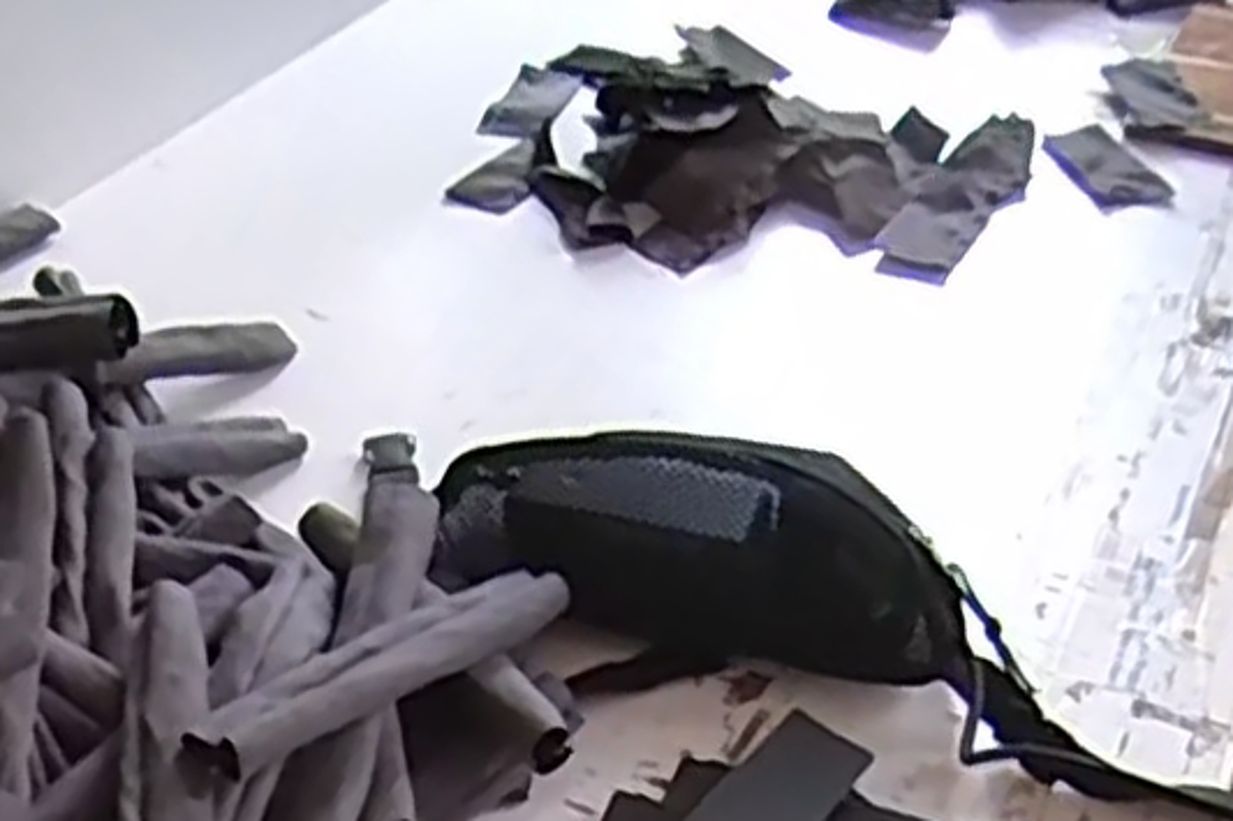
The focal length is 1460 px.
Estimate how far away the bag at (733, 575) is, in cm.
72.3
